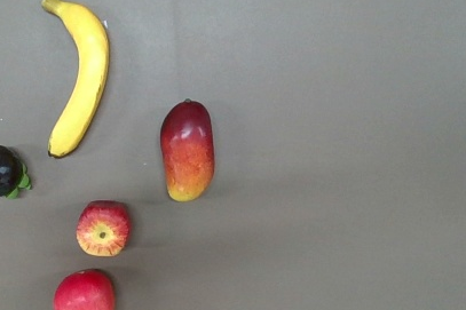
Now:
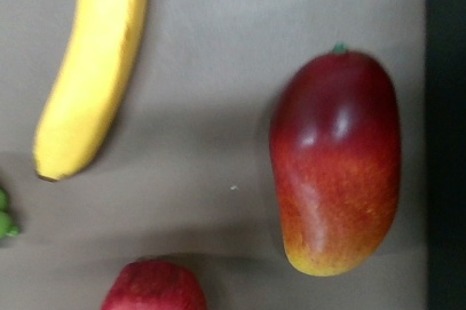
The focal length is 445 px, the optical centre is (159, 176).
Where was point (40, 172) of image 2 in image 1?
[51, 151]
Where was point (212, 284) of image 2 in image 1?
[133, 215]
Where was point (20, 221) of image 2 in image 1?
[32, 182]
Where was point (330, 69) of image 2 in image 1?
[183, 108]
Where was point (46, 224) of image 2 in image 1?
[46, 184]
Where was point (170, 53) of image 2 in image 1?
[116, 98]
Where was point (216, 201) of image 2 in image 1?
[136, 171]
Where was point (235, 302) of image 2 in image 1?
[145, 225]
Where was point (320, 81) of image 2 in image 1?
[179, 112]
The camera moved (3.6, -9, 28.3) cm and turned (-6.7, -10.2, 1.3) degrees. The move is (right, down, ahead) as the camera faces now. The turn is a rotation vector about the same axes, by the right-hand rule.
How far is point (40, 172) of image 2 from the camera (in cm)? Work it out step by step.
In image 1: (51, 151)
Lens distortion: small
With the camera's turn undone = (51, 151) rotated by (6.7, 10.2, -1.3) degrees = (130, 101)
Shift in x = 130 - 40 = 90 px
Pixels from centre = 130 - 159 = -29 px
Depth = (focal length · move right - pixels from centre · move ahead) / shift = (445 · 3.6 - (-29) · 28.3) / 90 = (1602 - (-820.7)) / 90 = 2422.7 / 90 = 26.9 cm
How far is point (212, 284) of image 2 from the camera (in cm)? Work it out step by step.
In image 1: (133, 215)
Lens distortion: small
With the camera's turn undone = (133, 215) rotated by (6.7, 10.2, -1.3) degrees = (213, 162)
Shift in y = 162 - 284 = -122 px
Pixels from centre = 162 - 176 = -14 px
Depth = (focal length · move down - pixels from centre · move ahead) / shift = (445 · (-9) - (-14) · 28.3) / (-122) = (-4005 - (-396.2)) / (-122) = -3608.8 / (-122) = 29.6 cm
